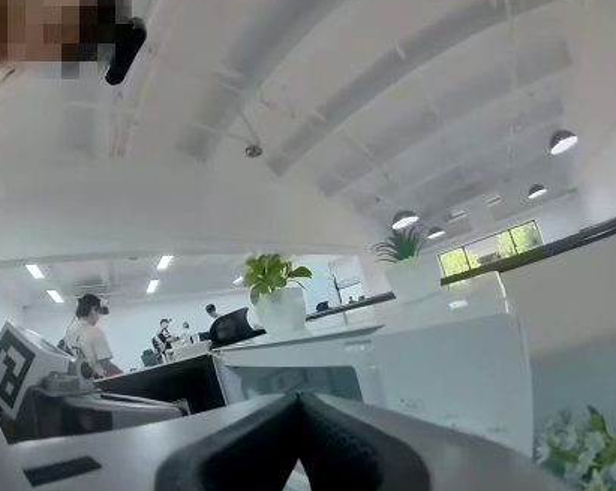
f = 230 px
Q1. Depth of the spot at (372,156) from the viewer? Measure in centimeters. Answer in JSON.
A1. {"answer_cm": 400.6}

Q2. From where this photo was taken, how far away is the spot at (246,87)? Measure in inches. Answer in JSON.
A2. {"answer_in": 92.6}

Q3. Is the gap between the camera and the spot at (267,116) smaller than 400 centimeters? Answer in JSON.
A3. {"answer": true}

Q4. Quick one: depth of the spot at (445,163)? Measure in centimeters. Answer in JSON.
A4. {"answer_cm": 407.6}

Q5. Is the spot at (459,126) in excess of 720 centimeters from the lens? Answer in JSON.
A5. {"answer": false}

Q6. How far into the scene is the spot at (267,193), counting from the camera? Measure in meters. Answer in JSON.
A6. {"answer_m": 3.906}

